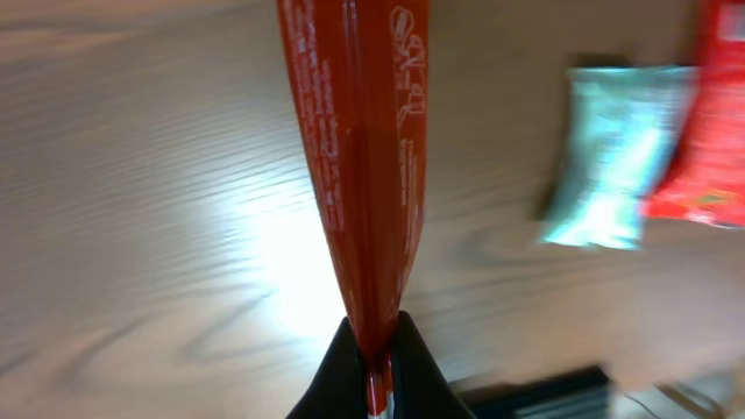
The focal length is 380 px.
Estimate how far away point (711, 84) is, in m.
0.230
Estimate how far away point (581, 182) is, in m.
0.259
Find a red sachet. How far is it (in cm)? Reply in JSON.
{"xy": [700, 196], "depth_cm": 25.5}
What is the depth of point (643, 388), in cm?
40.3
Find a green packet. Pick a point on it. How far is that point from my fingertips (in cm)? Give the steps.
Where the fingertips would meet: at (368, 346), depth ≈ 9.5 cm
Green packet: at (630, 100), depth ≈ 23.4 cm
Forward = object depth − fingertip depth = 23.4 − 9.5 = 13.9 cm
Right of the fingertips ≈ 16.3 cm
Down from the fingertips ≈ -10.2 cm
Distance = √(forward² + right² + down²) = √(13.9² + 16.3² + (-10.2)²) = 23.7 cm
